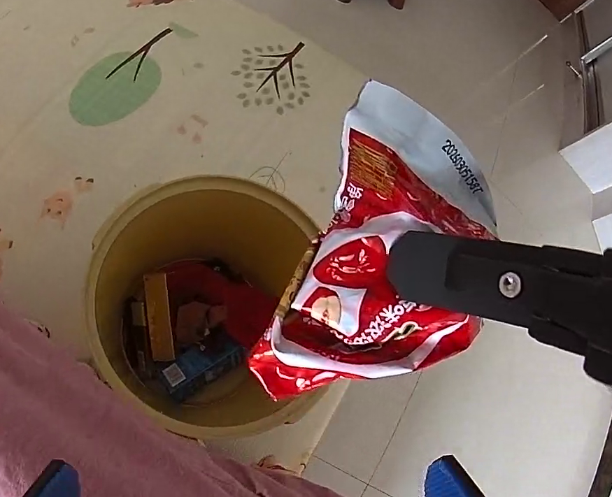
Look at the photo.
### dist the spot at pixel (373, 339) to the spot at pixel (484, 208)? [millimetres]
54 millimetres

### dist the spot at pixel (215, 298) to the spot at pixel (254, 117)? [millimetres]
415 millimetres

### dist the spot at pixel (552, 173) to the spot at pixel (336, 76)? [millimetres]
771 millimetres

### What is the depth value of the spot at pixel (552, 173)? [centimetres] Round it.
122 centimetres

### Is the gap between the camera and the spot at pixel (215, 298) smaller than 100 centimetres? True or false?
true

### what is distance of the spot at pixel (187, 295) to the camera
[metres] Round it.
0.61 metres

